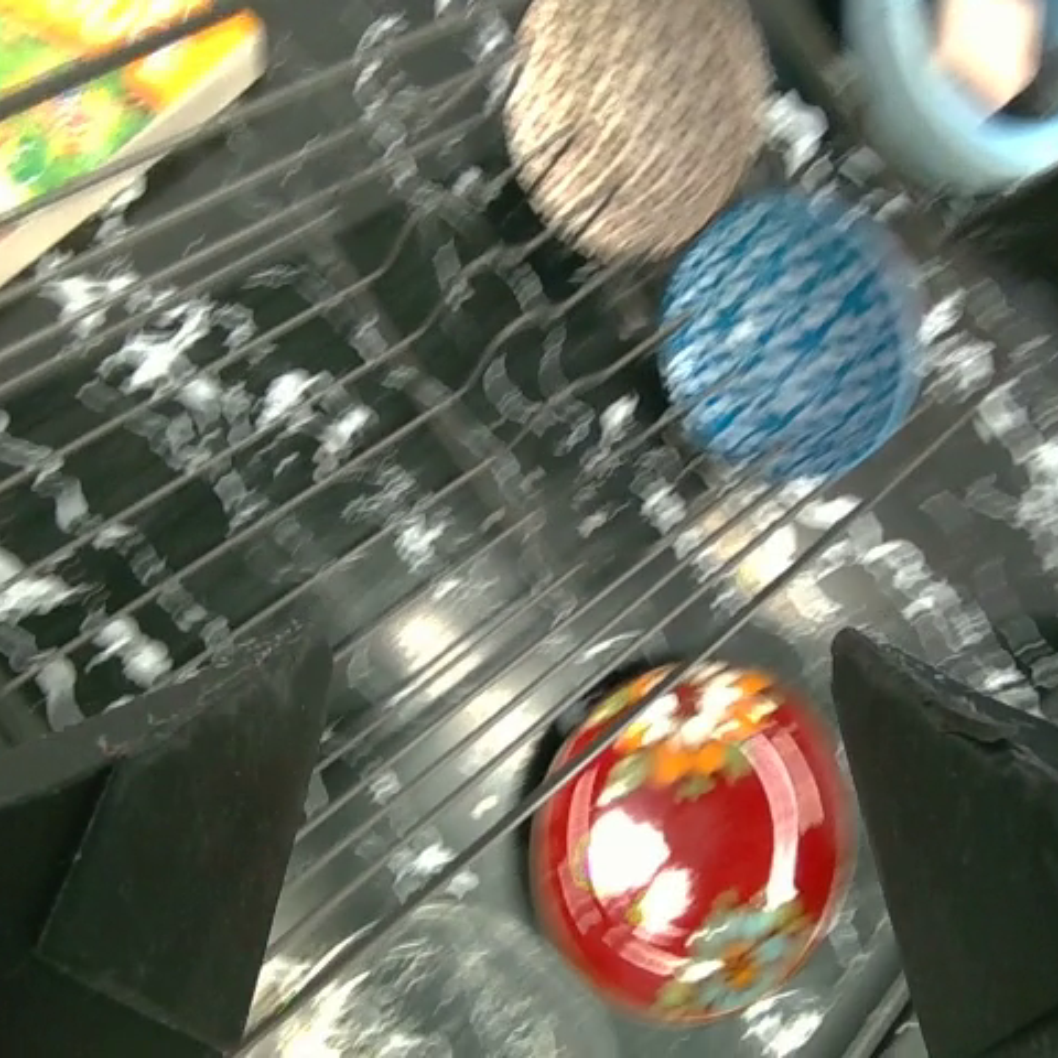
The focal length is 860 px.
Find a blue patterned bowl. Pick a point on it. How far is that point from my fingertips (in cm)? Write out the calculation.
Where the fingertips would meet: pixel (585, 648), depth ≈ 14.9 cm
Blue patterned bowl: pixel (792, 307), depth ≈ 35.4 cm
Ahead = object depth - fingertip depth = 35.4 - 14.9 = 20.5 cm
Right of the fingertips ≈ 8.3 cm
Down from the fingertips ≈ -11.4 cm
Total distance = sqrt(ahead^2 + right^2 + down^2) = sqrt(20.5^2 + 8.3^2 + (-11.4)^2) = 24.9 cm
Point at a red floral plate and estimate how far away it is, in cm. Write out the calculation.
Pixel: (688, 860)
Opposite edges: (580, 971), (830, 738)
Apparent span = sqrt((830 - 580)^2 + (971 - 738)^2) = 342 px
Real span ≈ 15.7 cm
Depth = focal length * real span / apparent span = 860 * 15.7 / 342 = 39.5 cm
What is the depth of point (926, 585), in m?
0.470
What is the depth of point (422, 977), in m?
0.354
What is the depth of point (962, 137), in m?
0.467
